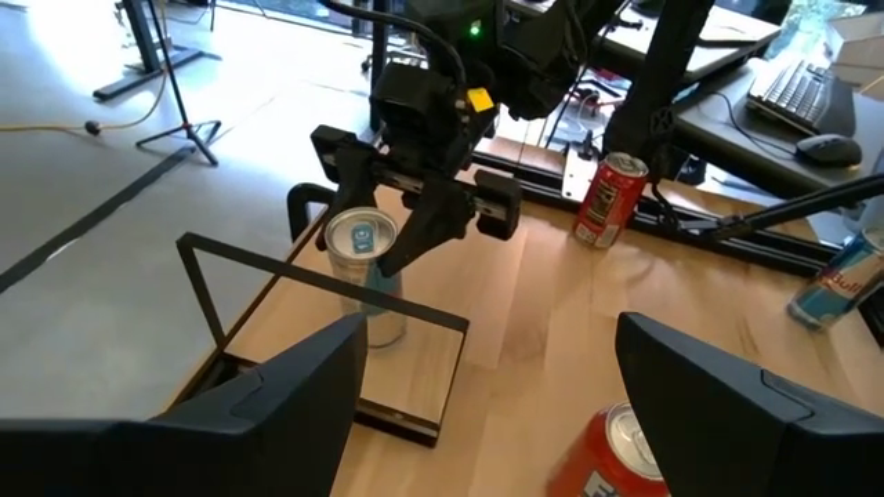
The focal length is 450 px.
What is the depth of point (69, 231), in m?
1.622
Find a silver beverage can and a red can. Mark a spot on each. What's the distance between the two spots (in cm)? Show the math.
Silver beverage can: pixel (361, 229), depth ≈ 32.5 cm
Red can: pixel (618, 184), depth ≈ 56.0 cm
Difference across the image ≈ 28.6 cm
Depth difference = 56.0 − 32.5 = 23.5 cm
Distance = √(difference across the image² + depth difference²) = √(28.6² + 23.5²) = 37.0 cm
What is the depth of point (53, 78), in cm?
238.5
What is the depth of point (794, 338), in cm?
55.4
